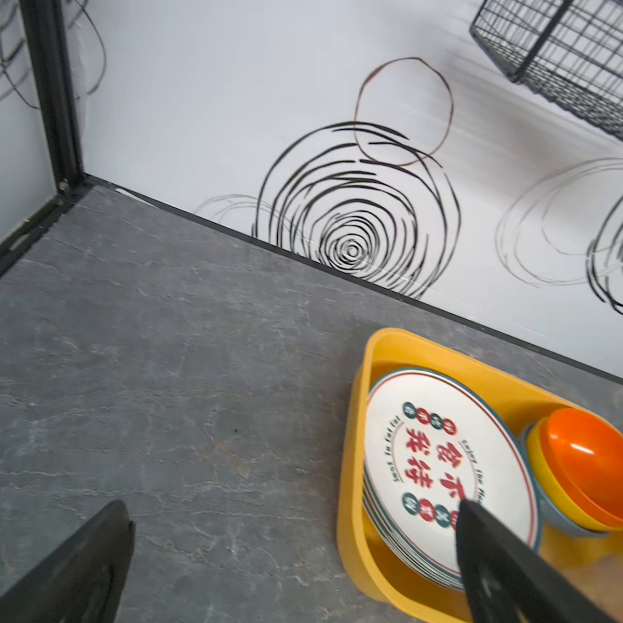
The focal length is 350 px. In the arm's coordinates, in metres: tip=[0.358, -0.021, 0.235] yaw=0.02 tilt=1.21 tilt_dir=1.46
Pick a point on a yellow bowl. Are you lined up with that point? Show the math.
Yellow bowl: at (566, 504)
Spot straight below the gripper: (190, 599)
Gap right in the picture ≈ 0.344 m
Gap up in the picture ≈ 0.070 m
Picture right, in the arm's axes = (cos(yaw), sin(yaw)) = (cos(0.02), sin(0.02)) = (1.000, 0.020)
Picture up, in the arm's axes = (-sin(yaw), cos(yaw)) = (-0.020, 1.000)
Move = gap right * picture right + gap up * picture up = 0.344 * (1.000, 0.020) + 0.070 * (-0.020, 1.000) = (0.343, 0.077) m
Goal = tip + move = (0.358, -0.021) + (0.343, 0.077) = (0.701, 0.056) m
Length of the move = sqrt(0.343^2 + 0.077^2) = 0.352 m
Lined up (within 0.02 m)? 0.352 >= 0.02, so no
